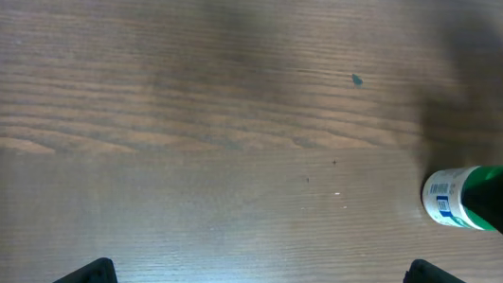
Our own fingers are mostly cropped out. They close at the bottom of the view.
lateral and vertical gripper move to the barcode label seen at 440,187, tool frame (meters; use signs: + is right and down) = 0.202, 0.097
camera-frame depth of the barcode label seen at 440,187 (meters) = 0.341
